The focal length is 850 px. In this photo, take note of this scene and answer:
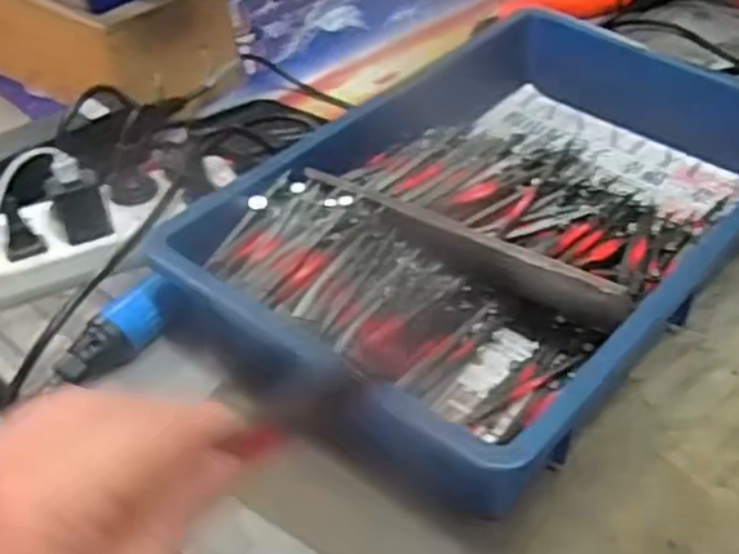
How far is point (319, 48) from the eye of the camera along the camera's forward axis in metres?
0.92

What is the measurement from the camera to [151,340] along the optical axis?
59.1 cm

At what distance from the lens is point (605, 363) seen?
1.489ft

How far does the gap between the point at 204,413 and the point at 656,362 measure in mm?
393

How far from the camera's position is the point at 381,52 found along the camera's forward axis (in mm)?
900

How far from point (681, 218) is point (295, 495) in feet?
1.09

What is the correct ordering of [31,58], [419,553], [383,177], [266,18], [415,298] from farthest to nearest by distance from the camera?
[266,18], [31,58], [383,177], [415,298], [419,553]

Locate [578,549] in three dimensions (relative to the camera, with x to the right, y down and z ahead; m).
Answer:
(0.113, 0.148, 0.439)

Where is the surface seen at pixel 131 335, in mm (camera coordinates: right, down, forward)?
(-151, 40, 565)

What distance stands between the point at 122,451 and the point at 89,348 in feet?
1.19

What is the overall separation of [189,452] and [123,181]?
1.551 ft

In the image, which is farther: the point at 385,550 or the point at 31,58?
the point at 31,58

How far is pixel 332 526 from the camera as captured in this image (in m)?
0.47

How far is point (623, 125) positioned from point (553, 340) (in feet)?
1.01

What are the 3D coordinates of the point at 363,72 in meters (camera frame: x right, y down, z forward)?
(-0.002, -0.197, 0.870)

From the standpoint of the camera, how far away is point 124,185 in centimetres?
66.5

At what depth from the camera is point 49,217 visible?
0.66 meters

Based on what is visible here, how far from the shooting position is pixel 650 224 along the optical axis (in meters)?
0.57

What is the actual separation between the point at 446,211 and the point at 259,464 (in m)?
0.21

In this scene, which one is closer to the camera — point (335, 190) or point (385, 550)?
point (385, 550)

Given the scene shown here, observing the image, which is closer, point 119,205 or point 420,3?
point 119,205

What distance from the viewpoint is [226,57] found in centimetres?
82.0

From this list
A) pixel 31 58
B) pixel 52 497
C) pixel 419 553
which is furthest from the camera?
pixel 31 58
